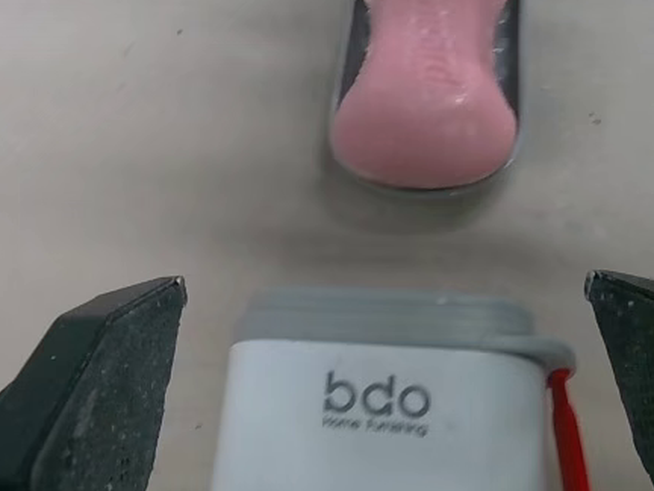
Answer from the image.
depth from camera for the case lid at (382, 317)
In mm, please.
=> 115 millimetres
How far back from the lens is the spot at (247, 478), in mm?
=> 108 millimetres
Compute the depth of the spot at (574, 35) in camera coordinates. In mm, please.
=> 186 millimetres
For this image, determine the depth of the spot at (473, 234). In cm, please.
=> 16.1 centimetres
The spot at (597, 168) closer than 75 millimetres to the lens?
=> no
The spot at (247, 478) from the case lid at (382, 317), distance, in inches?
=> 1.5 inches
